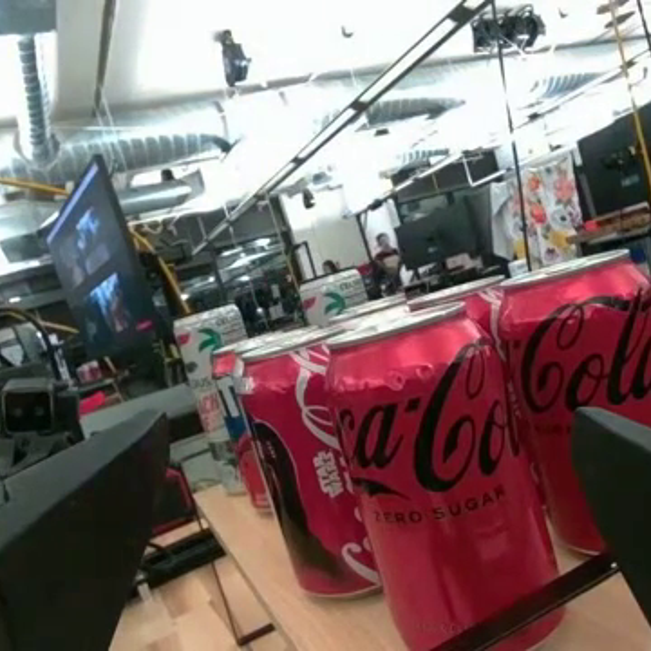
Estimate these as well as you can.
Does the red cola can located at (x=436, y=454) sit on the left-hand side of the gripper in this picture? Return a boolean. False
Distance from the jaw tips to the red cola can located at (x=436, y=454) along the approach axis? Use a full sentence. Counting only the direction the gripper points, the red cola can located at (x=436, y=454) is ahead of the jaw tips by 70 millimeters.
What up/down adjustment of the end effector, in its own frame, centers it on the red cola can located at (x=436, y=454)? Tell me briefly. The gripper should go 50 millimeters down.
